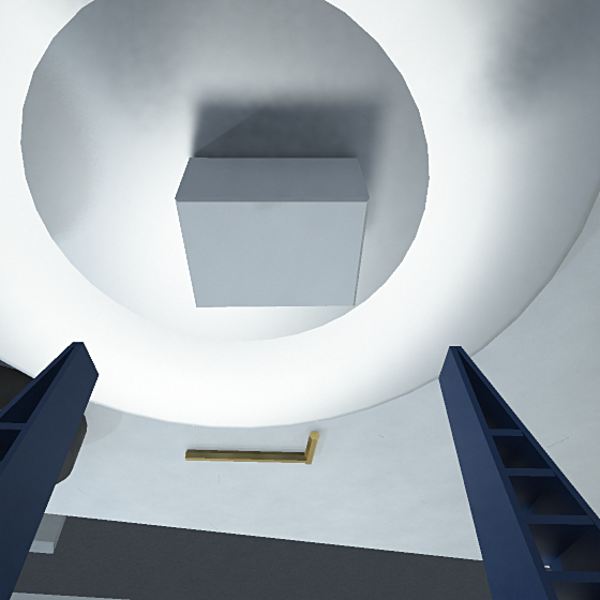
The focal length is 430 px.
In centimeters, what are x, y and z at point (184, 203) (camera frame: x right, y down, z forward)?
(-3.5, -2.9, 13.1)

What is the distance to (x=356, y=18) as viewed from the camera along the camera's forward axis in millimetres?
127

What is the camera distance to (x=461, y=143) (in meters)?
0.150

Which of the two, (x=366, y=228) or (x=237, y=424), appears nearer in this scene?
(x=366, y=228)

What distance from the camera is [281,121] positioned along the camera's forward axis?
14.6 cm

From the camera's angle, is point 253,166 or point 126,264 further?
point 126,264

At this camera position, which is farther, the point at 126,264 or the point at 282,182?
the point at 126,264

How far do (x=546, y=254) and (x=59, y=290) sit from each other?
0.202 metres

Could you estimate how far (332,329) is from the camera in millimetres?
213

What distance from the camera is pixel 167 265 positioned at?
185 millimetres

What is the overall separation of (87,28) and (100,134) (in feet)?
0.103

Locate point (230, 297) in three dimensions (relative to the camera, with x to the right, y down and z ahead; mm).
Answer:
(-25, -1, 158)

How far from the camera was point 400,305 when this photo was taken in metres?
0.200

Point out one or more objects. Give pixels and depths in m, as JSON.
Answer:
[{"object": "block", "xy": [273, 230], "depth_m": 0.139}, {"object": "hex key", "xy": [257, 454], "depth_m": 0.296}, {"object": "plate", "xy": [287, 80], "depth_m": 0.138}]

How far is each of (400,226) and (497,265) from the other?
0.043 metres

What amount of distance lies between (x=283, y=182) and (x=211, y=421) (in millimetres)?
150

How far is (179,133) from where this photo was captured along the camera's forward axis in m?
0.148

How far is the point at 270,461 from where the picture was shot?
0.975 feet
